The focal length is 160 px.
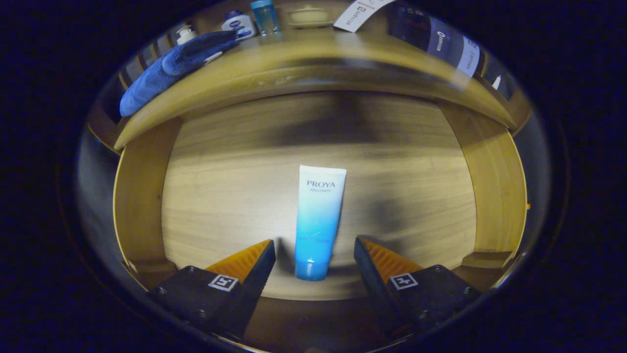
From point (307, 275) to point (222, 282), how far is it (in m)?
0.090

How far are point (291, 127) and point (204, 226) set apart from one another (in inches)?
7.52

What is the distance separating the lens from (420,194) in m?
0.169

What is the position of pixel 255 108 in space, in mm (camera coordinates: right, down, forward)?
(-99, -136, 218)

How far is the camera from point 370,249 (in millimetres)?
122

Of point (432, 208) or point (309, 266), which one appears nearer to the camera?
point (309, 266)

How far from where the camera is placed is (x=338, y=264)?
152mm

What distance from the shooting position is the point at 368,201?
170 millimetres

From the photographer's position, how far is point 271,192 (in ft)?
0.577

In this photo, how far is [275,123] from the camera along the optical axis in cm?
20.6

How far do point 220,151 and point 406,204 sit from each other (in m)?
0.258

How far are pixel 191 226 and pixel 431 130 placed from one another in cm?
39.4

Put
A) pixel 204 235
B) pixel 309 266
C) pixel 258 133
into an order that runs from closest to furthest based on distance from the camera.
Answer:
pixel 309 266 < pixel 204 235 < pixel 258 133

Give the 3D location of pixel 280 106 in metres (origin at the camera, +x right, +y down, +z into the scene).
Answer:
(-0.056, -0.134, 0.216)

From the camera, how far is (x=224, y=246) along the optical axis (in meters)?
0.156

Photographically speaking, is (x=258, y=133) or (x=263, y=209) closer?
(x=263, y=209)

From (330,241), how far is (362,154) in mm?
120

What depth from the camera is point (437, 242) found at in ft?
0.493

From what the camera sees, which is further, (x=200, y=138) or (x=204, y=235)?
(x=200, y=138)

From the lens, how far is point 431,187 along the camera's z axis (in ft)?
0.558

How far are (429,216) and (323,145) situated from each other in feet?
0.555

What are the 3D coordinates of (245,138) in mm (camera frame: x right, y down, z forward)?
(-100, -71, 200)

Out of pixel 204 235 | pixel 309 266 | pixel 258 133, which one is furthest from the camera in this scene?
pixel 258 133
